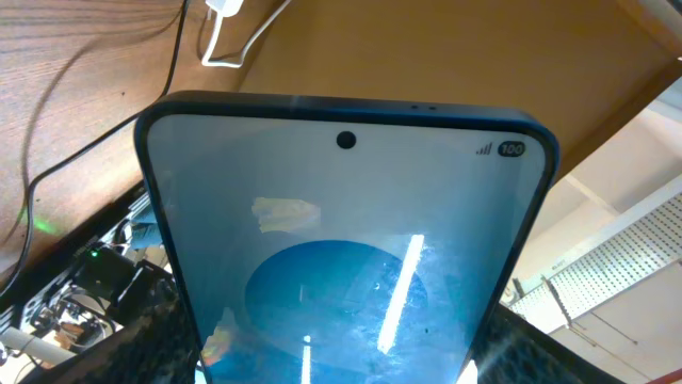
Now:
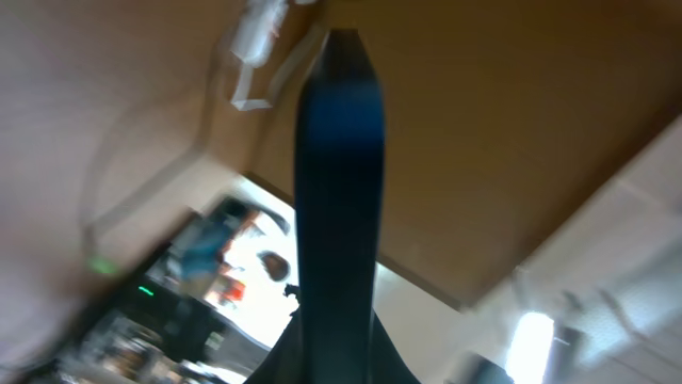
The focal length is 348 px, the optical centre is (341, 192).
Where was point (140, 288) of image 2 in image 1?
[92, 254]
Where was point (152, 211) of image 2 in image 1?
[108, 170]
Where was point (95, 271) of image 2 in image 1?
[38, 230]
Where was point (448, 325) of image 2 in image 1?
hidden
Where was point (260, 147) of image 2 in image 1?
hidden
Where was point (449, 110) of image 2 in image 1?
[424, 91]
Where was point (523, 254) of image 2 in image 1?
hidden
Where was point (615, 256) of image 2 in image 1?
[560, 247]
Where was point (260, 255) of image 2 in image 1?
hidden
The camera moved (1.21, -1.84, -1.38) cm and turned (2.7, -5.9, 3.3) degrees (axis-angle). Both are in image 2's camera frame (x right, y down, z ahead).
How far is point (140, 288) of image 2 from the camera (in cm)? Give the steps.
In image 1: (92, 254)
Lens distortion: small
Corrected for the turn = (92, 254) rotated by (-2.7, 5.9, -3.3) degrees = (145, 279)
Parallax in y = 279 - 288 = -9 px, too small to triangulate
Depth by eye ≈ 52.6 cm
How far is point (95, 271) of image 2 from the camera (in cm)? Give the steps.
In image 1: (38, 230)
Lens distortion: small
Corrected for the turn = (38, 230) rotated by (-2.7, 5.9, -3.3) degrees = (97, 258)
Parallax in y = 258 - 271 = -13 px
Pixels from centre = 258 - 192 = 66 px
Depth = (focal length · move down - pixels from centre · move ahead) / parallax = (348 · (-1.84) - 66 · (-1.38)) / (-13) = (-640.32 - (-91.08)) / (-13) = -549.24 / (-13) = 42.2 cm
